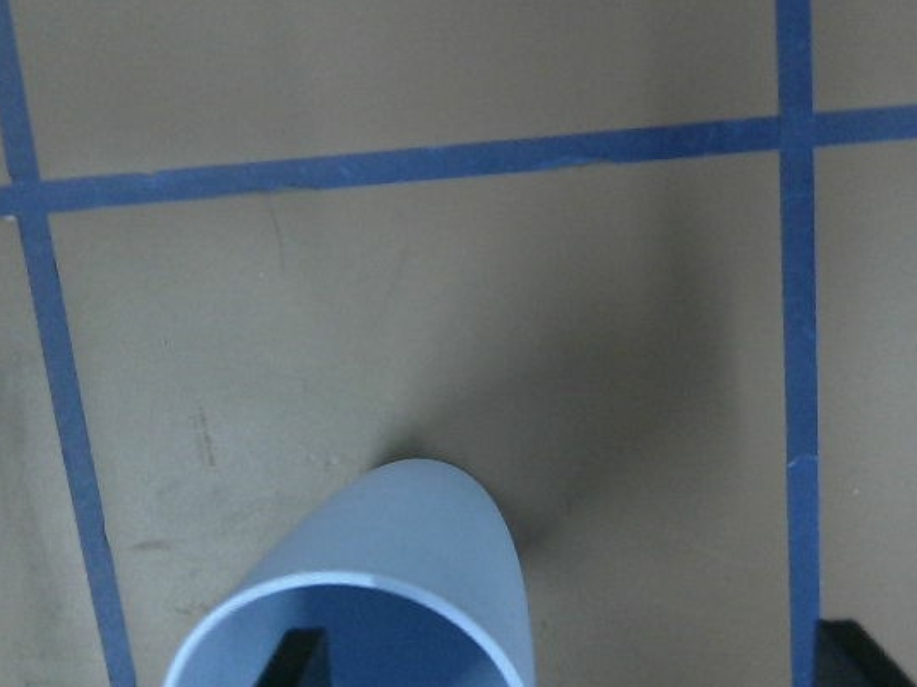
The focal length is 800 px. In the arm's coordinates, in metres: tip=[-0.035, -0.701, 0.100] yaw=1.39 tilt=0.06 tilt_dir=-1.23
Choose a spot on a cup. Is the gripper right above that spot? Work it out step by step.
Cup: pixel (359, 629)
Going straight down, the gripper lands at: (560, 491)
Gap right in the image ~ -0.061 m
Gap up in the image ~ -0.034 m
Image right, in the arm's axes = (cos(yaw), sin(yaw)) = (cos(1.39), sin(1.39)) = (0.180, 0.984)
Image up, in the arm's axes = (-sin(yaw), cos(yaw)) = (-0.984, 0.180)
Move = gap right * image right + gap up * image up = -0.061 * (0.180, 0.984) + (-0.034) * (-0.984, 0.180) = (0.022, -0.066) m
New position = tip + move = (-0.035, -0.701) + (0.022, -0.066) = (-0.013, -0.767) m
Length of the move = sqrt(0.022**2 + (-0.066)**2) = 0.070 m
Lined up (within 0.02 m)? 0.070 >= 0.02, so no
